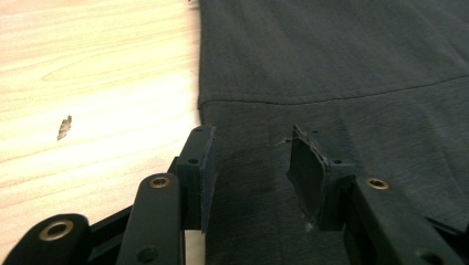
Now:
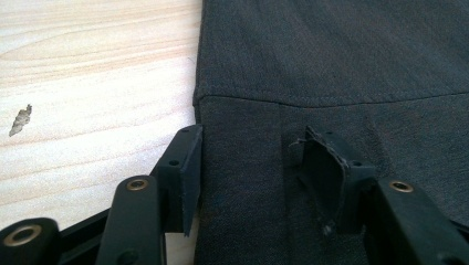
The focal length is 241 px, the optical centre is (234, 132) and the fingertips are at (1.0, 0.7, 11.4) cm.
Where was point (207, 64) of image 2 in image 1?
[207, 75]
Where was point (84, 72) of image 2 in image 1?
[109, 87]
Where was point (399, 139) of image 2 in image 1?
[363, 127]
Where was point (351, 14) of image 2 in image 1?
[325, 26]
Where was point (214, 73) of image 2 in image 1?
[213, 82]
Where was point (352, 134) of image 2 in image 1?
[326, 124]
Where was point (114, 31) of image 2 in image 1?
[130, 52]
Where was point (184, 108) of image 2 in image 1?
[190, 112]
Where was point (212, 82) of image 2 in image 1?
[212, 89]
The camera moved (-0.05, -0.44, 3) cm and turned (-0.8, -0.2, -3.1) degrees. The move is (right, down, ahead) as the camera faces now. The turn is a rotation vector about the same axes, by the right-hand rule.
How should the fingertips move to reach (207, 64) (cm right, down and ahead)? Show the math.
Match in image 1: (207, 75)
Lens distortion: small
Without the rotation = (207, 75) rotated by (0.8, 0.2, 3.1) degrees = (211, 70)
Shift in y = 70 - 64 = 6 px, too small to triangulate
Depth by eye ≈ 11.4 cm
Right of the camera = (x - centre x) × depth / focal length = (207 - 234) × 11.4 / 241 = -1.3 cm
Down from the camera = (y - centre y) × depth / focal length = (64 - 132) × 11.4 / 241 = -3.2 cm
Offset = (right, down, depth) - fingertips = (-1.3, -3.2, 11.4) - (1.0, 0.7, 11.4) = (-2.3, -3.9, 0.0) cm
Between the fingers? no
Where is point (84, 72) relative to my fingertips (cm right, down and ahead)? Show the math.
Match in image 1: (109, 87)
Lens distortion: small
Without the rotation = (109, 87) rotated by (0.8, 0.2, 3.1) degrees = (112, 77)
Shift in x = 112 - 84 = 28 px
Pixels from centre = 112 - 234 = -122 px
Depth = (focal length × move right - pixels from centre × move ahead) / shift = (241 × (-0.05) - (-122) × 3) / 28 = (-12.05 - (-366)) / 28 = 353.95 / 28 = 12.6 cm
Right of the camera = (x - centre x) × depth / focal length = (84 - 234) × 12.6 / 241 = -7.8 cm
Down from the camera = (y - centre y) × depth / focal length = (72 - 132) × 12.6 / 241 = -3.1 cm
Offset = (right, down, depth) - fingertips = (-7.8, -3.1, 12.6) - (1.0, 0.7, 11.4) = (-8.8, -3.8, 1.2) cm
Between the fingers? no
